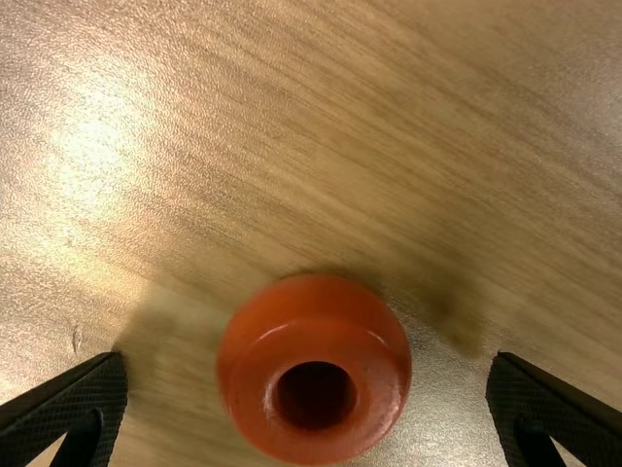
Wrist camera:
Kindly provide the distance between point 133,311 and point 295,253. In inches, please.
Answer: 1.7 inches
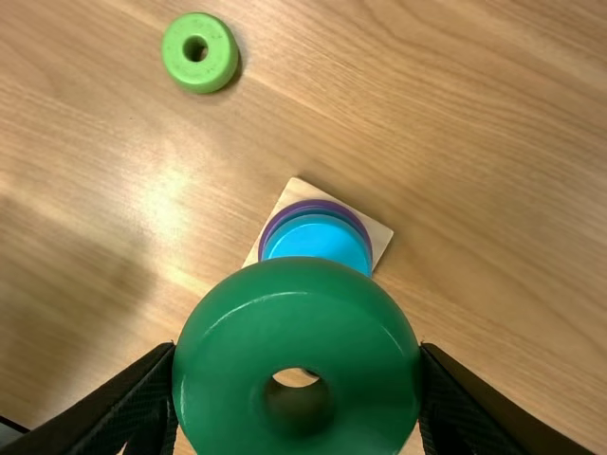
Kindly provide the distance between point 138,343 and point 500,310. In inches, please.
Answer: 11.4 inches
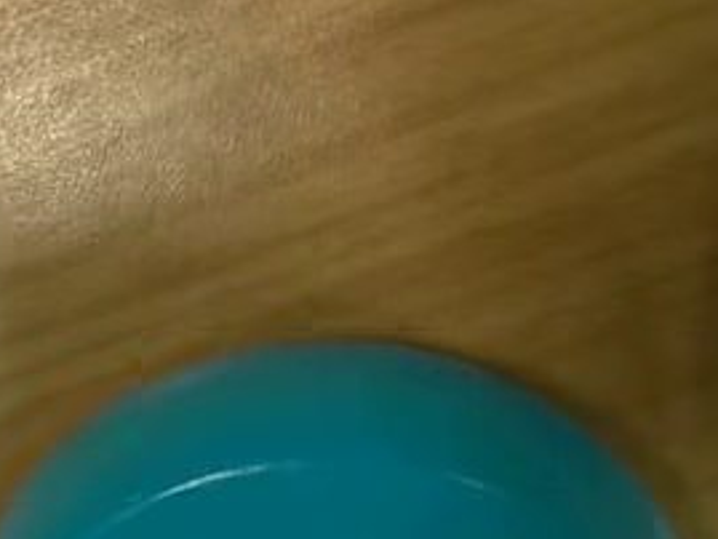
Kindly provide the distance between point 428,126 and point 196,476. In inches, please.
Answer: 1.3 inches
